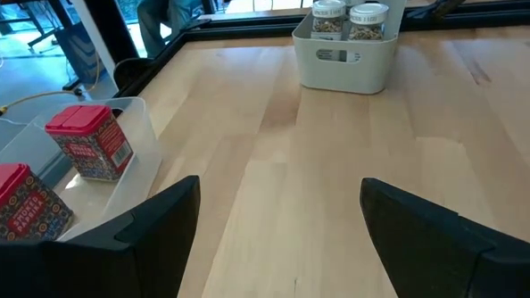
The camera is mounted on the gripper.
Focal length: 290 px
### If I crop the image to keep only what lies right of the gripper, will the cap at (368, 13) still be in the crop?
Yes.

### Would shoving the cap at (368, 13) rightward bring it closer to the middle of the picture?
No.

